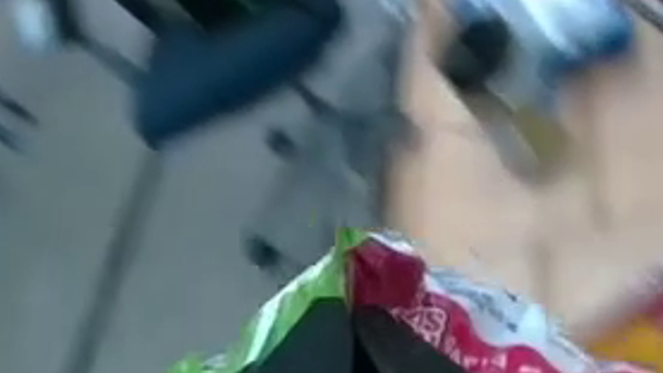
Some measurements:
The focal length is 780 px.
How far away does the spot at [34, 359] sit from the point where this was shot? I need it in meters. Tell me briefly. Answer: The spot at [34, 359] sits about 2.19 m away.
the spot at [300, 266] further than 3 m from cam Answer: no
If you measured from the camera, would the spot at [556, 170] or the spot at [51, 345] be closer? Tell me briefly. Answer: That's the spot at [556, 170].
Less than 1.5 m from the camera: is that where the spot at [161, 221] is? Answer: no
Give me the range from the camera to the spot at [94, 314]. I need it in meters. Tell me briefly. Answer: That's 2.17 m.
